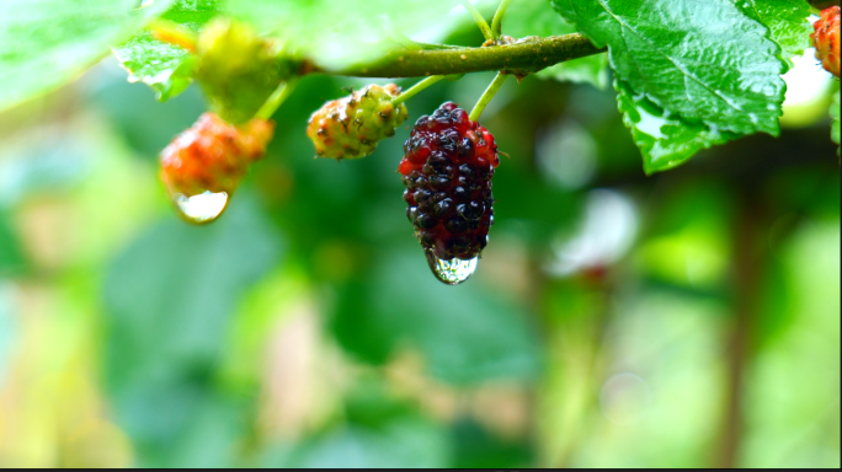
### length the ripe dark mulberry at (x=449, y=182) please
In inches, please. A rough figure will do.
1

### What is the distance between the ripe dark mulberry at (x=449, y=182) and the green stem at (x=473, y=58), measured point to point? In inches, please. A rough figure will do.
1

